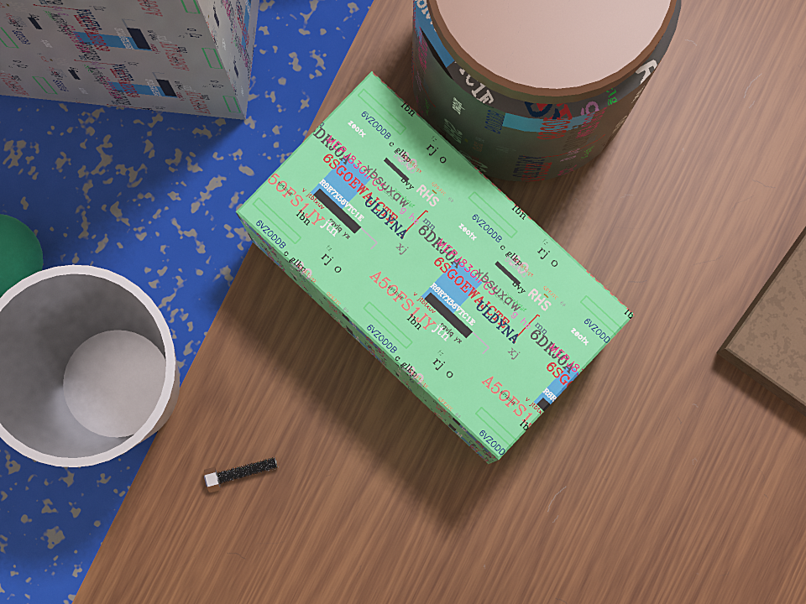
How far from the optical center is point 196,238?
69.5 cm

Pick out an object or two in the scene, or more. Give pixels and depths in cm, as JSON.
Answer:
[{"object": "bolt", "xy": [237, 473], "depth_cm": 67.9}, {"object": "cup", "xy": [82, 367], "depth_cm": 68.5}]

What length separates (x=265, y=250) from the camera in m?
0.67

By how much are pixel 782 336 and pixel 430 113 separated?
0.15m

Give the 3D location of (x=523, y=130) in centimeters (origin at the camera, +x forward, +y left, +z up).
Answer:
(59.8, -4.0, 5.7)

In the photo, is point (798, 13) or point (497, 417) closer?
point (497, 417)

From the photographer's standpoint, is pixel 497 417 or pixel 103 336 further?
pixel 103 336

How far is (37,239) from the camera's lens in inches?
26.68

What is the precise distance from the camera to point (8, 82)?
67.6 centimetres

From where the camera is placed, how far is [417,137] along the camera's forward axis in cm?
62.4

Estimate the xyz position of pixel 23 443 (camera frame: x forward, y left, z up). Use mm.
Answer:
(591, 125, -46)

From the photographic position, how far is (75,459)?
0.59m

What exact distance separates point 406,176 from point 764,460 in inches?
7.18

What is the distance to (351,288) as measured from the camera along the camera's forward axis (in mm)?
618

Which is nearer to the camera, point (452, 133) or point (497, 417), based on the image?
point (497, 417)

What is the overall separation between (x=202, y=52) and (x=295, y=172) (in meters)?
0.05

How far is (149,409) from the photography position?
68.3 centimetres

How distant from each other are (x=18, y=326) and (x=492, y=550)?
19.7 cm
